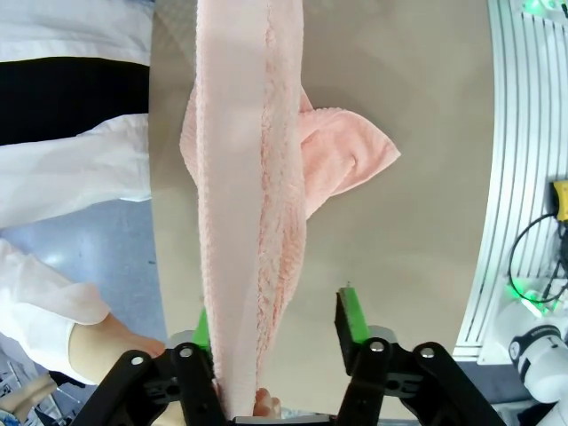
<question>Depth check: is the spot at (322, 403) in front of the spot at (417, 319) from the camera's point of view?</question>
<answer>no</answer>
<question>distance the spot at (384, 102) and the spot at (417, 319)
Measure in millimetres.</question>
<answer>Measured in 3D, the distance from the spot at (384, 102) to the spot at (417, 319) is 372 millimetres.</answer>
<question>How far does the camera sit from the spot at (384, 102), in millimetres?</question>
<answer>The spot at (384, 102) appears at a camera distance of 450 millimetres.</answer>
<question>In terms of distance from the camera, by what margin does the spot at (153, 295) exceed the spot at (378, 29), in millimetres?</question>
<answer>Relative to the camera, the spot at (153, 295) is deeper than the spot at (378, 29) by 1343 millimetres.</answer>
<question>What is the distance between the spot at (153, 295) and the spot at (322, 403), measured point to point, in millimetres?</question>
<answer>distance from the spot at (153, 295) to the spot at (322, 403) is roughly 1435 millimetres</answer>
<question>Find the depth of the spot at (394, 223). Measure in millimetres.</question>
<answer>Measured from the camera, the spot at (394, 223) is 491 millimetres away.</answer>
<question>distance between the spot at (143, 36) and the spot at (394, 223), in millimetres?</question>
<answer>The vector from the spot at (143, 36) to the spot at (394, 223) has a length of 558 millimetres.</answer>
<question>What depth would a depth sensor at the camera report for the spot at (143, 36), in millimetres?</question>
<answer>The photo places the spot at (143, 36) at a depth of 495 millimetres.</answer>
